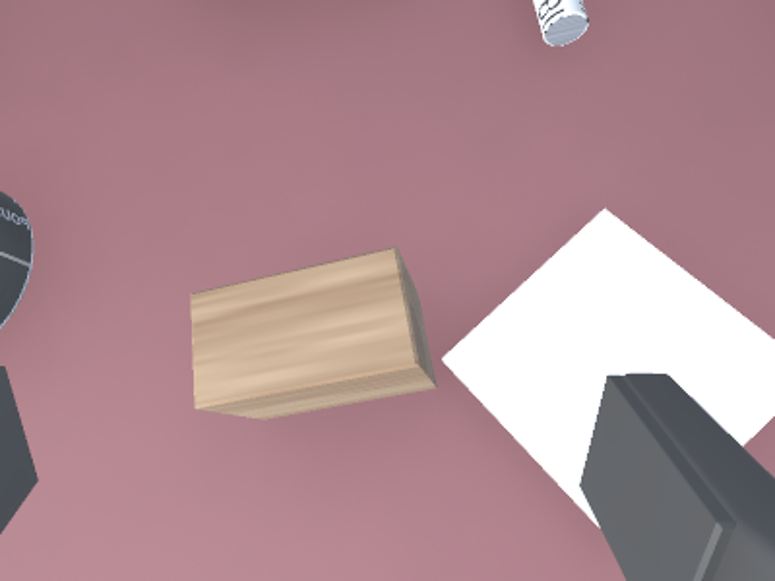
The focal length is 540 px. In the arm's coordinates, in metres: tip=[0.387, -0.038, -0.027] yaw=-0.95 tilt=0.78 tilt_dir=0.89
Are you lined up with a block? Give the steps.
Block: pixel (310, 337)
Going straight down, the gripper lands at: (386, 439)
Error right in the image: about -0.009 m
Error up in the image: about 0.021 m
Image right, in the arm's axes = (cos(yaw), sin(yaw)) = (cos(-0.95), sin(-0.95)) = (0.582, -0.813)
Image up, in the arm's axes = (-sin(yaw), cos(yaw)) = (0.813, 0.582)
Move = error right * image right + error up * image up = -0.009 * (0.582, -0.813) + 0.021 * (0.813, 0.582) = (0.012, 0.020) m
Target = tip + move = (0.387, -0.038) + (0.012, 0.020) = (0.399, -0.018) m
Distance to move = sqrt(0.012^2 + 0.020^2) = 0.023 m
Lined up (within 0.02 m)? 0.023 >= 0.02, so no
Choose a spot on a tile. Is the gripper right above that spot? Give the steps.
Tile: pixel (617, 330)
Going straight down, the gripper lands at: (386, 439)
Error right in the image: about 0.064 m
Error up in the image: about 0.028 m
Image right, in the arm's axes = (cos(yaw), sin(yaw)) = (cos(-0.95), sin(-0.95)) = (0.582, -0.813)
Image up, in the arm's axes = (-sin(yaw), cos(yaw)) = (0.813, 0.582)
Move = error right * image right + error up * image up = 0.064 * (0.582, -0.813) + 0.028 * (0.813, 0.582) = (0.060, -0.036) m
Target = tip + move = (0.387, -0.038) + (0.060, -0.036) = (0.447, -0.074) m
Distance to move = sqrt(0.060^2 + (-0.036)^2) = 0.070 m
Lined up (within 0.02 m)? 0.070 >= 0.02, so no
